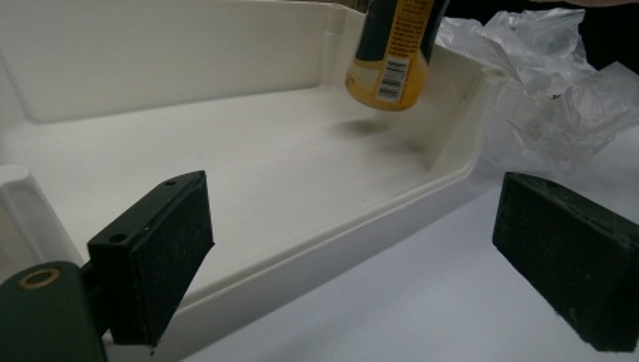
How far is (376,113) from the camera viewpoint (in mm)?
318

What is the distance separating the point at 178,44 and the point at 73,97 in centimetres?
8.5

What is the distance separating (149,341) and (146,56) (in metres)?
0.24

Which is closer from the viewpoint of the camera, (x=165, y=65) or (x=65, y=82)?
(x=65, y=82)

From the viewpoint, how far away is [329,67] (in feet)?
1.14

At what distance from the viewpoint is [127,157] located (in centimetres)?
22.0

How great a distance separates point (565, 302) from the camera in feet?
0.24

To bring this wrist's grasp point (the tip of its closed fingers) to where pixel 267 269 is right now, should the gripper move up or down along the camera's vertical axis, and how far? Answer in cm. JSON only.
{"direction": "down", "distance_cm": 3.1}

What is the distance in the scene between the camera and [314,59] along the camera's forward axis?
1.116ft

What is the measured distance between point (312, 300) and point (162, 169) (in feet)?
0.44

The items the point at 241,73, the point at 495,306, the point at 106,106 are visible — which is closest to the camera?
the point at 495,306

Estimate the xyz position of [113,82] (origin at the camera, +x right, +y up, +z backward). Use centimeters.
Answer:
(-15.5, 7.5, -24.5)

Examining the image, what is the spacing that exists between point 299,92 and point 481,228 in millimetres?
214

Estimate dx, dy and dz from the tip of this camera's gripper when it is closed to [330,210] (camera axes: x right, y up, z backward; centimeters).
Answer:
(-0.2, -1.1, -9.5)

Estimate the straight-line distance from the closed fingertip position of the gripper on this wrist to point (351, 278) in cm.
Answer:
7.6

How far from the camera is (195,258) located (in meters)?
0.09

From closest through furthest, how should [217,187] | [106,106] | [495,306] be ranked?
1. [495,306]
2. [217,187]
3. [106,106]

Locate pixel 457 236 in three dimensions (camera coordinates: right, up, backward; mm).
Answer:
(89, -35, -210)

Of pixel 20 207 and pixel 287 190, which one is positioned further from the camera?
pixel 287 190

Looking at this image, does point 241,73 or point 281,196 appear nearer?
point 281,196

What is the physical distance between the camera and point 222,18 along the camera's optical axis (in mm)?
268

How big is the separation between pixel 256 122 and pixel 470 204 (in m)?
0.18

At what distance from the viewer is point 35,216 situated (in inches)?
3.12

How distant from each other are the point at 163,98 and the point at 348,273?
0.21m

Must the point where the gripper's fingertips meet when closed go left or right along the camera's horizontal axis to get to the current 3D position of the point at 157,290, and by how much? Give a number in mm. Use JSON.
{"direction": "left", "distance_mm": 46}

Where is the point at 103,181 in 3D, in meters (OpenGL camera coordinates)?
(-0.133, 0.000, -0.200)

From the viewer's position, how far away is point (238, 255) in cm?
17.1
